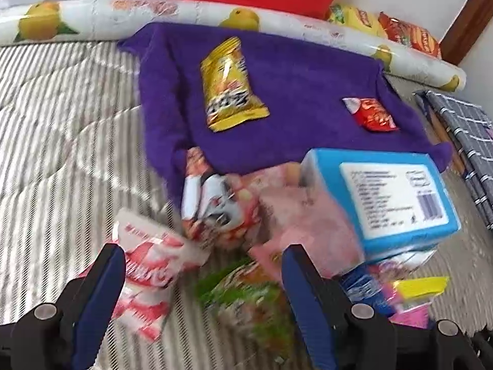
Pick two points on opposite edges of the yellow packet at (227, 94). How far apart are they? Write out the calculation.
Actual size ≈ 7.9 cm
Opposite edges: (210, 52), (240, 124)
Apparent size = sqrt((240 - 210)^2 + (124 - 52)^2) = 78 px
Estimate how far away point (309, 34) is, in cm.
37.9
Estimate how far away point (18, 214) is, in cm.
21.4
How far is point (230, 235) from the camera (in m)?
0.20
